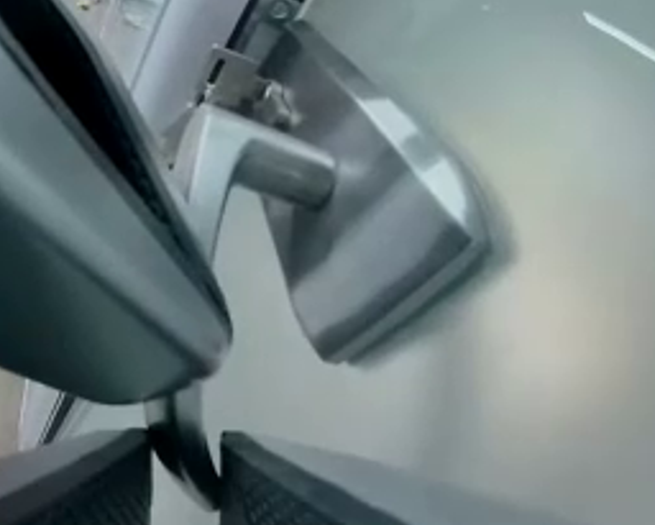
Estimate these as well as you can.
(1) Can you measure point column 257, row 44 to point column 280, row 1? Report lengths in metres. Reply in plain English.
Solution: Point column 257, row 44 and point column 280, row 1 are 0.025 meters apart.
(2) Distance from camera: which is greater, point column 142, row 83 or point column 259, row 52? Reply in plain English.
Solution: Looking at point column 142, row 83 and point column 259, row 52, the one further back is point column 142, row 83.
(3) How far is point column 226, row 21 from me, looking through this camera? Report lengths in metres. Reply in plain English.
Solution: Point column 226, row 21 is at a depth of 0.179 meters.
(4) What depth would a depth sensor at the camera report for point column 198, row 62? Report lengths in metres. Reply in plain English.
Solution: The camera depth at point column 198, row 62 is 0.192 meters.
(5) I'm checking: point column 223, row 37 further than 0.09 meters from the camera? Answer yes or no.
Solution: Yes.
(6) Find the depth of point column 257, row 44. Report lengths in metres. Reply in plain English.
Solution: The camera is separated from point column 257, row 44 by 0.178 meters.
